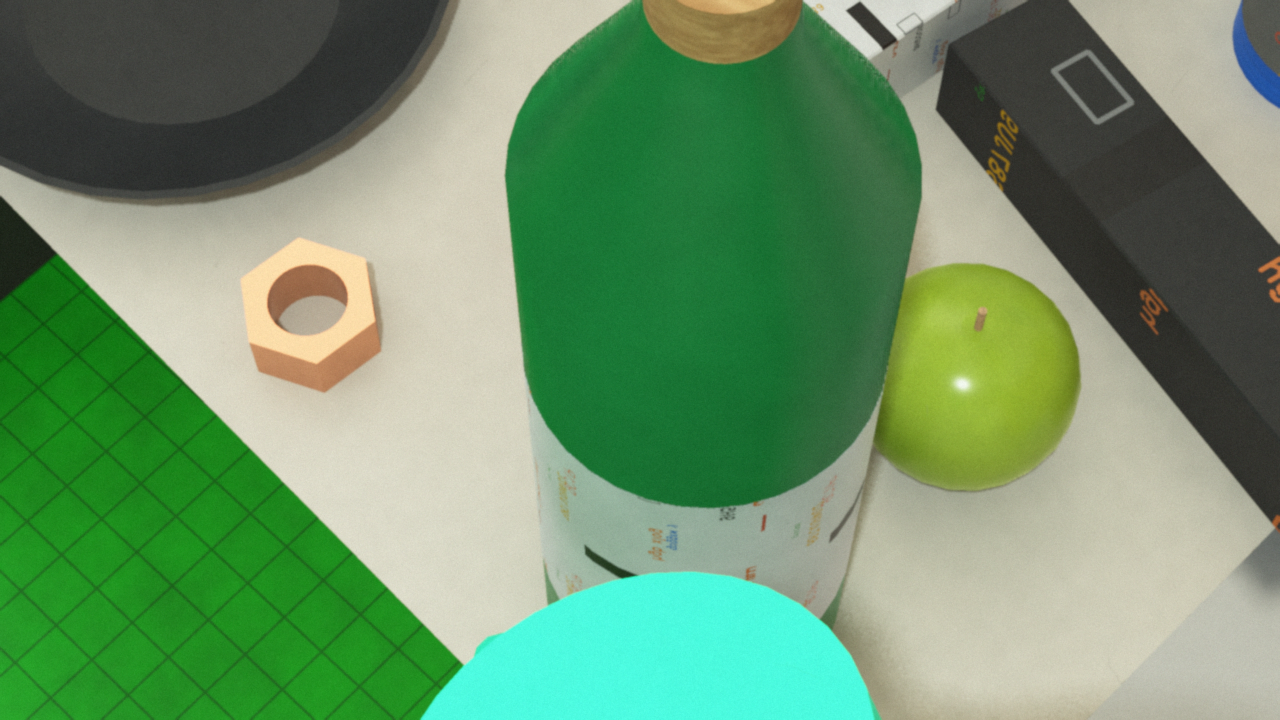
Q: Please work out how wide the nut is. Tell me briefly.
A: Maybe 3.9 centimeters.
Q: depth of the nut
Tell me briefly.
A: It's roughly 74.5 centimeters from the lens.
